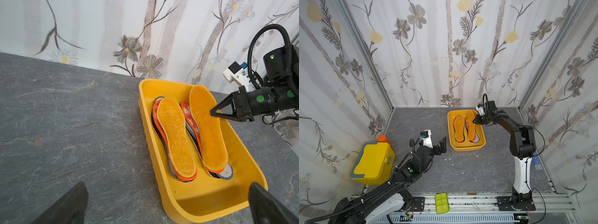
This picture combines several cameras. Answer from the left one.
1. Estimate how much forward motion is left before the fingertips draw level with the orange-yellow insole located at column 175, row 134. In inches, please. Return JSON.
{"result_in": 9.5}
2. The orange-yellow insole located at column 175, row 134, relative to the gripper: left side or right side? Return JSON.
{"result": "right"}
